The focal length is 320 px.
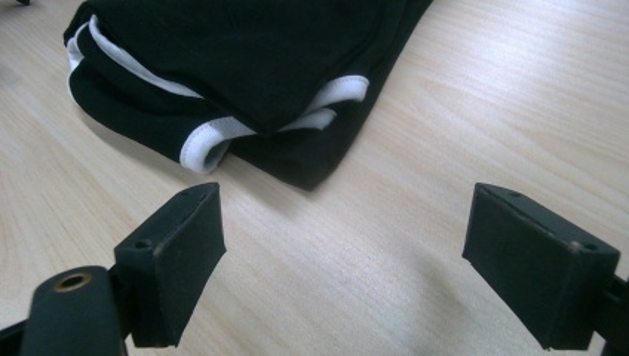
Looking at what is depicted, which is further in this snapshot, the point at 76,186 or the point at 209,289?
the point at 76,186

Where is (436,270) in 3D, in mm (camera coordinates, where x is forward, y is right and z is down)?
(121, 46, 35)

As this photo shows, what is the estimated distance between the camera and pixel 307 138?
14.5 cm

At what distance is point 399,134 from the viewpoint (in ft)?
0.511

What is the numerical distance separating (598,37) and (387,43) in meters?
0.130

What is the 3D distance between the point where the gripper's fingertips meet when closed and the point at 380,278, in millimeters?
36

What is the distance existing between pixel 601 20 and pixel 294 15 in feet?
0.617

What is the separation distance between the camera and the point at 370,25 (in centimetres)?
16.7

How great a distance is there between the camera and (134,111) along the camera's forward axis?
0.152 m

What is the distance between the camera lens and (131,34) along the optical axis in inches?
5.63

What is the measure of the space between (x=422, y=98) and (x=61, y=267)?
0.180 meters

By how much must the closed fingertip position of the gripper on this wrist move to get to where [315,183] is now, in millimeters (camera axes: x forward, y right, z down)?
(30, -8, -4)

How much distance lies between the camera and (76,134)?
16.7 centimetres

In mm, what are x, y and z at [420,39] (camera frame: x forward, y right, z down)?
(194, 65, -84)

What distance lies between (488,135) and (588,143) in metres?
0.044

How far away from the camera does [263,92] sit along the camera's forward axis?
0.418 feet

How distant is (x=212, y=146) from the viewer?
142mm

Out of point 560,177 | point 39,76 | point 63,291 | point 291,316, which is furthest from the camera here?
point 39,76

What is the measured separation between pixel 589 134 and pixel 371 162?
0.104m

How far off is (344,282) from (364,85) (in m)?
0.089

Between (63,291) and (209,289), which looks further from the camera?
(209,289)

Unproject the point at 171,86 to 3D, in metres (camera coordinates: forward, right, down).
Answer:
(0.142, -0.063, -0.040)

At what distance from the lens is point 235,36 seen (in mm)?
161

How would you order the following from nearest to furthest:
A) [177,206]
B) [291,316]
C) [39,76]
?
1. [177,206]
2. [291,316]
3. [39,76]

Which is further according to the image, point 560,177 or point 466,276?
point 560,177

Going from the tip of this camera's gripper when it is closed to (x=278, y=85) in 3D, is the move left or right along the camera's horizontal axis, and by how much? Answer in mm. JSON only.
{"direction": "left", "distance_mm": 23}

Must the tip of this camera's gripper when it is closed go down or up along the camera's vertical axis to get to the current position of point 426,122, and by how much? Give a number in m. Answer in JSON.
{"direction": "up", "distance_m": 0.034}
